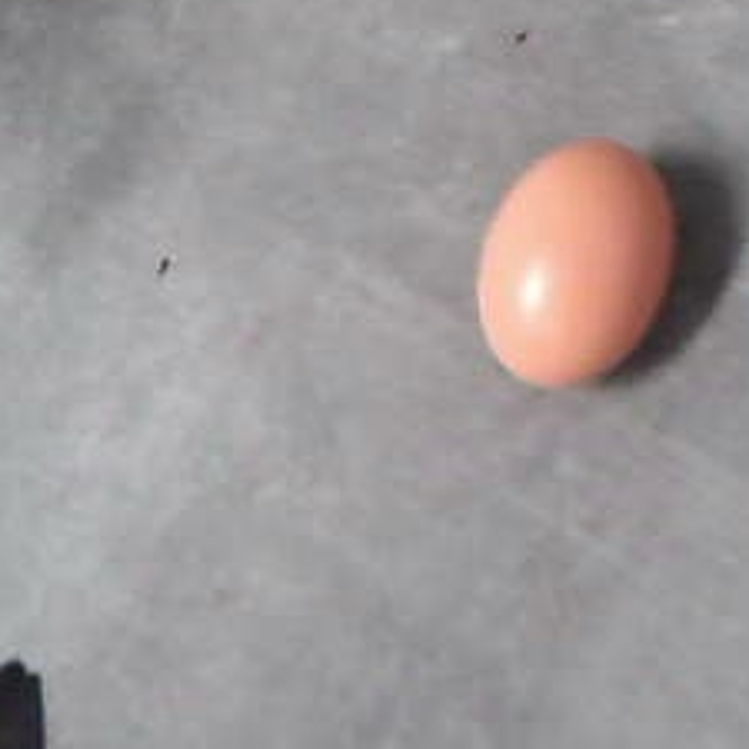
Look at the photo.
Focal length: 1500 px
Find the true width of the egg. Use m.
0.043 m

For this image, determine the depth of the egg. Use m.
0.334 m

